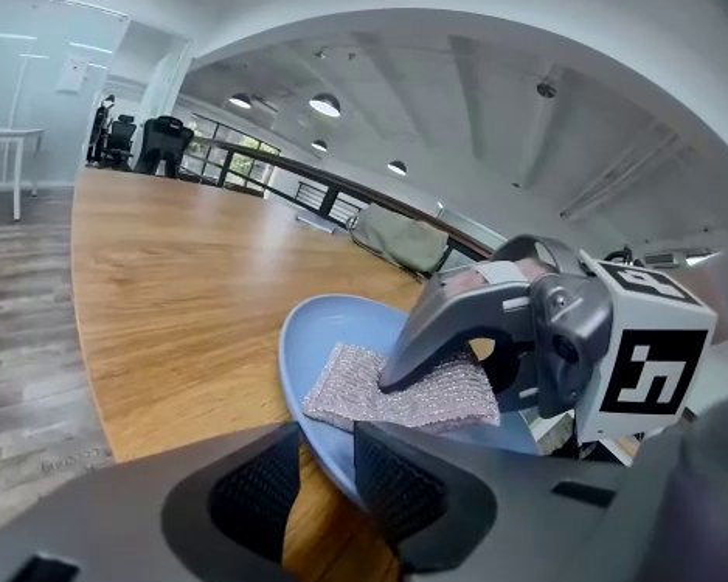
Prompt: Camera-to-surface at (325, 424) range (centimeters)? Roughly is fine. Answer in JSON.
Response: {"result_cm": 14}

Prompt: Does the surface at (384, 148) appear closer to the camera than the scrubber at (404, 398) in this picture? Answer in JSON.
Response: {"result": false}

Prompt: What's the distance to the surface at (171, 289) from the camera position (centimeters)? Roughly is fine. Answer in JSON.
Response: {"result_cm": 17}

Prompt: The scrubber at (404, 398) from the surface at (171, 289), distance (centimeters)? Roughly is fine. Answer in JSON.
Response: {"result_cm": 22}

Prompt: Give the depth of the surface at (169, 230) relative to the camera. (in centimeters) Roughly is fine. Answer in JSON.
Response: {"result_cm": 27}

